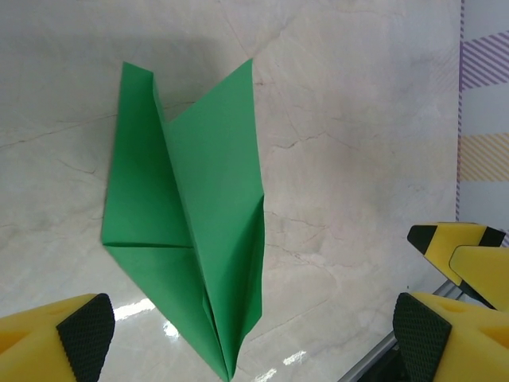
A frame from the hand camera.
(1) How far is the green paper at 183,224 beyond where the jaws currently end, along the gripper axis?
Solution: approximately 90 mm
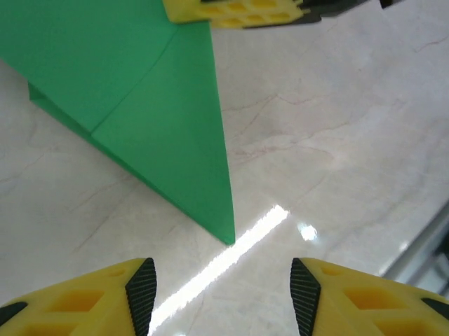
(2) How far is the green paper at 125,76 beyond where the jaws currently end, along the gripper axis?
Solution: approximately 84 mm
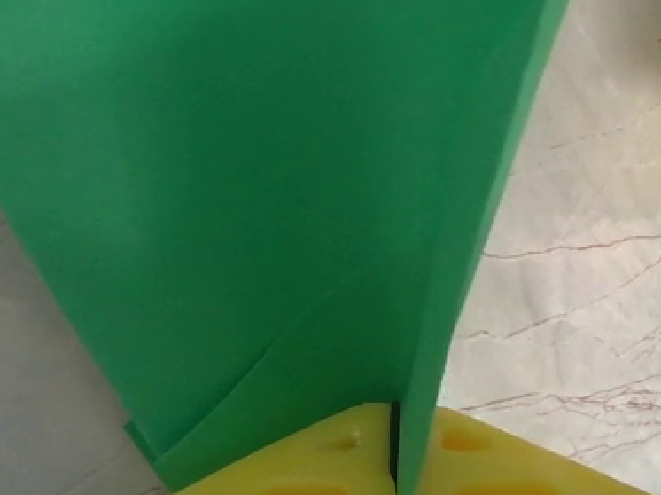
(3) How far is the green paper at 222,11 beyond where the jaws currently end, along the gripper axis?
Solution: approximately 14 mm
